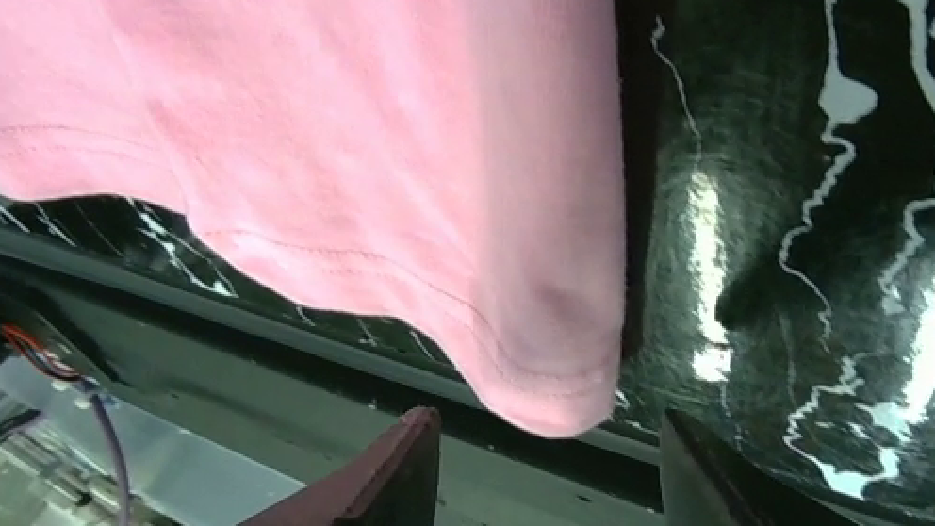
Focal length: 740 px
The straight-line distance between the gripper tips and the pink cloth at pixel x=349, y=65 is eight centimetres.
